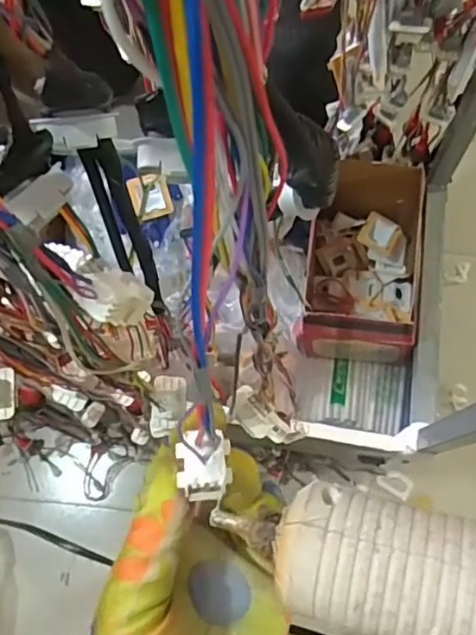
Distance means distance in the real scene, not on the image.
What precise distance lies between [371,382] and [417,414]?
150 millimetres

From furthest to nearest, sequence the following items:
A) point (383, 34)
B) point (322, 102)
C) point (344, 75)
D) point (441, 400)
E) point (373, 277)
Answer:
point (441, 400) → point (373, 277) → point (322, 102) → point (344, 75) → point (383, 34)

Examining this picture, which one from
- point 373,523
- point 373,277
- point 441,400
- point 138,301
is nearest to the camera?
point 373,523

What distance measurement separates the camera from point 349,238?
3.346 feet

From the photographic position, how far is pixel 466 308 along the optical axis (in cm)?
119.6

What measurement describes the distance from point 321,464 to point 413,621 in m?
1.00

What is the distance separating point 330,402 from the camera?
3.269 feet

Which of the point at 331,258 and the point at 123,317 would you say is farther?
the point at 331,258

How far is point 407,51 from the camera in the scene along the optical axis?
2.311 ft

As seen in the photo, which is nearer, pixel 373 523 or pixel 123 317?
pixel 373 523

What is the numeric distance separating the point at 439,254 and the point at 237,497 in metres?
0.76

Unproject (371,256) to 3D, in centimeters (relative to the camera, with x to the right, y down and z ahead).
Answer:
(23.4, -10.7, 101.4)

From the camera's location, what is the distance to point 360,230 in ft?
3.30

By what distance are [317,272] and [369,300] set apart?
0.378 ft

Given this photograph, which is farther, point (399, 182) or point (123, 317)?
point (399, 182)

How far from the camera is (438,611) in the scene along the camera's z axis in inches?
6.31

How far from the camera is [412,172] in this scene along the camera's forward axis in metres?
0.92

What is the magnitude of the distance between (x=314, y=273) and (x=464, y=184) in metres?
1.00

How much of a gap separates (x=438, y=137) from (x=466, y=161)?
1009mm

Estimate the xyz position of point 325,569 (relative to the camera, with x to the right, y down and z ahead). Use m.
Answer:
(0.025, 0.073, 0.171)

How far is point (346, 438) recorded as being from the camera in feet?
2.74

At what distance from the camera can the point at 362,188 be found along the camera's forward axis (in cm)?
99.5

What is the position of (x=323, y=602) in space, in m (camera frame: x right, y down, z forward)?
(0.025, 0.083, 0.171)
